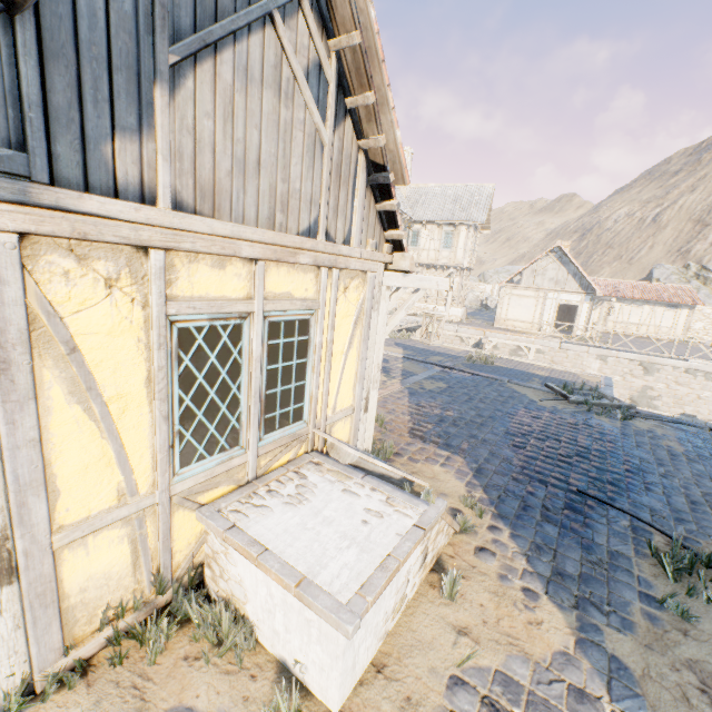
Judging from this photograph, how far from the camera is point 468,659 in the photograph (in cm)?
269

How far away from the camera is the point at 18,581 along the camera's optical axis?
2.13m

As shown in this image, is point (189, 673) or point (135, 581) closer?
point (189, 673)

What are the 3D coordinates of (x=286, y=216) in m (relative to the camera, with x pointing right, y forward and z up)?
(-0.63, 3.25, 1.27)

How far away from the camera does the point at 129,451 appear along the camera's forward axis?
2504 millimetres

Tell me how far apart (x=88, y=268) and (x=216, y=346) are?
1.02 m

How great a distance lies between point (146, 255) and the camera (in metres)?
2.32

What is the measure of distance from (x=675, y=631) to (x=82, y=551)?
493 cm

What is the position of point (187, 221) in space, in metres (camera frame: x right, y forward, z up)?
(-1.17, 2.47, 0.93)

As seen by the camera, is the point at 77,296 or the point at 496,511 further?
the point at 496,511

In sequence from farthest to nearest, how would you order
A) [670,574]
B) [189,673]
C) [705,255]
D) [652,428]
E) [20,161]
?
[705,255] > [652,428] > [670,574] > [189,673] > [20,161]

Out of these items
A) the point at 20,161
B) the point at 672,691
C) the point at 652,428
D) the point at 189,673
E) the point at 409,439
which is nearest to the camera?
the point at 20,161

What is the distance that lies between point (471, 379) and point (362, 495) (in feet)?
27.1

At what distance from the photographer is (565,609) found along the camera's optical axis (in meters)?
3.32

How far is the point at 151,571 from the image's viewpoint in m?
2.82

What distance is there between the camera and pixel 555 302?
24094 millimetres

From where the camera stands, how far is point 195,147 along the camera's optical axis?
8.07 feet

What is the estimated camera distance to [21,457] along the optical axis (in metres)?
1.98

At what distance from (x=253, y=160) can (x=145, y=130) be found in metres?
0.83

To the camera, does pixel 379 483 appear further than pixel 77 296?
Yes

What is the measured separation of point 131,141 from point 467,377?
10.4 m

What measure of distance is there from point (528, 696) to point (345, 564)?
162cm

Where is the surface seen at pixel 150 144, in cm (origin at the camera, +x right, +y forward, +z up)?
(-129, 223, 133)
